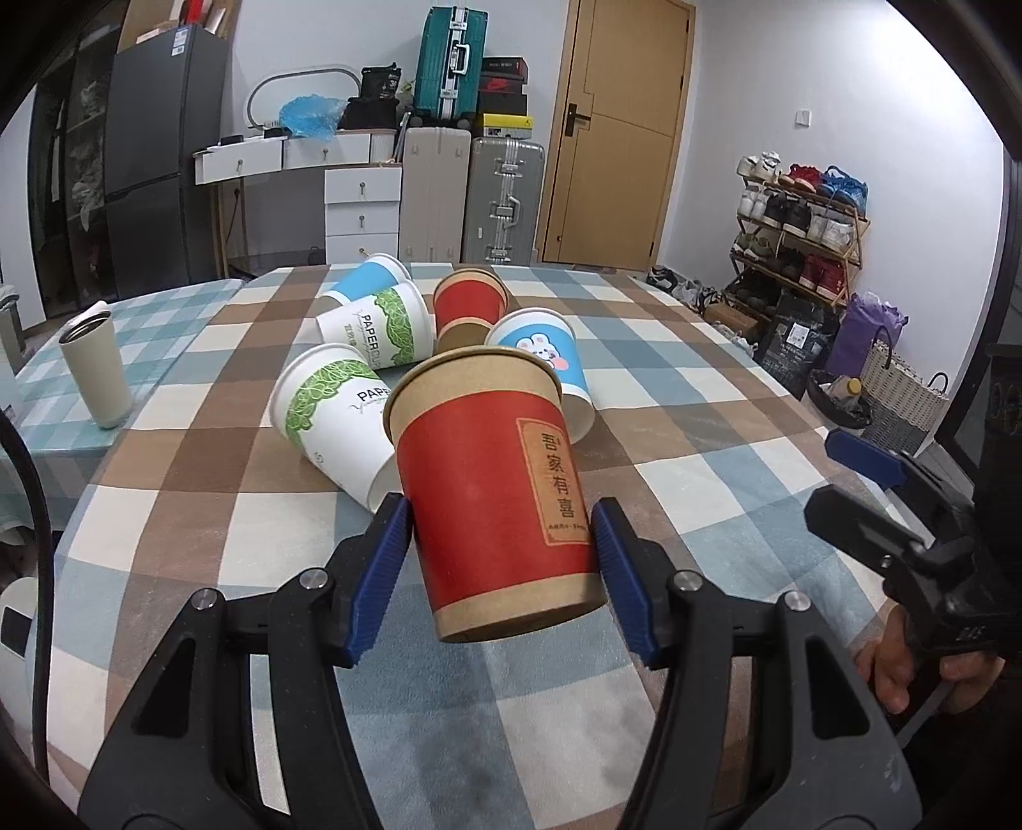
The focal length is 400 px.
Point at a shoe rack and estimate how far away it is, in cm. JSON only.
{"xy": [750, 226], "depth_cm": 166.6}
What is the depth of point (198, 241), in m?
1.436
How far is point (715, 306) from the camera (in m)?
1.692
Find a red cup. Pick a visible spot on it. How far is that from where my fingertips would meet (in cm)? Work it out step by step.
Where the fingertips would meet: at (499, 507), depth ≈ 13.1 cm
Red cup: at (473, 422), depth ≈ 11.6 cm
Forward = object depth − fingertip depth = 11.6 − 13.1 = -1.5 cm
Right of the fingertips ≈ -0.8 cm
Down from the fingertips ≈ -3.0 cm
Straight-line distance = √(forward² + right² + down²) = √((-1.5)² + (-0.8)² + (-3.0)²) = 3.4 cm
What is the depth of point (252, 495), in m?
0.205
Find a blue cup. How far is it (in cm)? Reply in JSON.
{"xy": [541, 332], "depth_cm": 27.9}
